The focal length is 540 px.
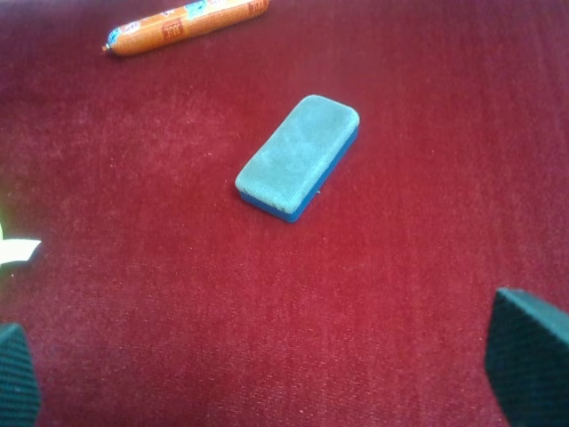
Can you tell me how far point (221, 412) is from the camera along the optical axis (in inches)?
13.99

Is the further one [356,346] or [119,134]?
[119,134]

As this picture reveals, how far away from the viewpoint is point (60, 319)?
0.399m

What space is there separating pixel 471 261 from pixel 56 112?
0.394 meters

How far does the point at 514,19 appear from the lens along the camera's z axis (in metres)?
0.547

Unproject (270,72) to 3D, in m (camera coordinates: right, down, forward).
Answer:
(-0.019, -0.147, 0.529)

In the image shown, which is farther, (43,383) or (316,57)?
(316,57)

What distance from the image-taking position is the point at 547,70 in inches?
19.87

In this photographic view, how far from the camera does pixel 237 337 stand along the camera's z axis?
382 millimetres

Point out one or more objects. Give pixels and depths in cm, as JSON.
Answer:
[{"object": "block", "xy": [298, 156], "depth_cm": 43.3}, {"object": "sausage", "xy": [187, 25], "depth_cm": 55.4}]

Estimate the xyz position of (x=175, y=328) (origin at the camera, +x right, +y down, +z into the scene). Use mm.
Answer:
(-81, 74, 389)

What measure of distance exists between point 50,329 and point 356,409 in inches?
8.79

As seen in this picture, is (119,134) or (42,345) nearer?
(42,345)

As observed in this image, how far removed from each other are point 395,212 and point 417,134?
0.084m

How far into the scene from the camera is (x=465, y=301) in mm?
385

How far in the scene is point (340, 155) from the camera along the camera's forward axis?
0.448 meters

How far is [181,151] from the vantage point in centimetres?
48.1

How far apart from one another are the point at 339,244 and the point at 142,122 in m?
0.222
